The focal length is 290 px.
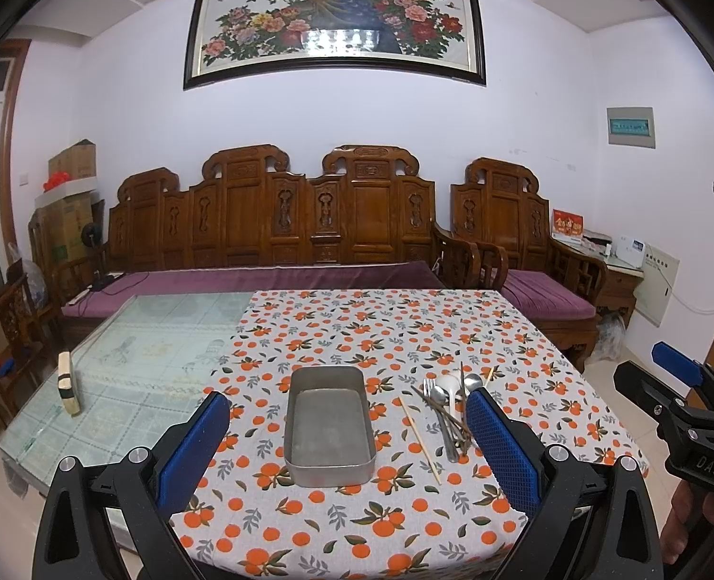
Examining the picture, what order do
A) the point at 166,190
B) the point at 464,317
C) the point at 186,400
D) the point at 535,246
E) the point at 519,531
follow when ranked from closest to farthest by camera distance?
the point at 519,531 < the point at 186,400 < the point at 464,317 < the point at 166,190 < the point at 535,246

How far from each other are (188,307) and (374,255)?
1.00m

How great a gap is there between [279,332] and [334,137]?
4.004 feet

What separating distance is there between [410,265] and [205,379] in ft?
3.94

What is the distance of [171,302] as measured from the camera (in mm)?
850

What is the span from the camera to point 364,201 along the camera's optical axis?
1528 mm

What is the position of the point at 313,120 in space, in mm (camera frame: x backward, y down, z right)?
(-1420, -944, -232)

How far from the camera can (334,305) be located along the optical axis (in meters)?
0.84

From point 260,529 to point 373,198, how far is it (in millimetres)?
1510

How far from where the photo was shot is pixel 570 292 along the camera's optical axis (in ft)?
4.09

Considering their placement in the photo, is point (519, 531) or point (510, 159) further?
point (510, 159)

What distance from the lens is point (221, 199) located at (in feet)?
4.86

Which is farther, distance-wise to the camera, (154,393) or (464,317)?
(464,317)

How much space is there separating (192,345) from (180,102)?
1.62 meters

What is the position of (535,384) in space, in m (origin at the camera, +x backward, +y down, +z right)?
(-0.515, 0.194, 0.384)

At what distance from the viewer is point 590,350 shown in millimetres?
1167

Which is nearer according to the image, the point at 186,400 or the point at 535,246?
the point at 186,400

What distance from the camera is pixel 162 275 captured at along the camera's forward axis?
1.40 metres

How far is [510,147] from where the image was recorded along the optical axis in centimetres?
148.5

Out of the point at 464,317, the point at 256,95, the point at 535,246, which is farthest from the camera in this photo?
the point at 535,246

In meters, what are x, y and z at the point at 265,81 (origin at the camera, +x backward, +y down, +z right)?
(-1.309, -1.215, -0.505)

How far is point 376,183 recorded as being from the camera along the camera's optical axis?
4.964 ft

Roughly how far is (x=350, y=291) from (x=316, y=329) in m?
0.26
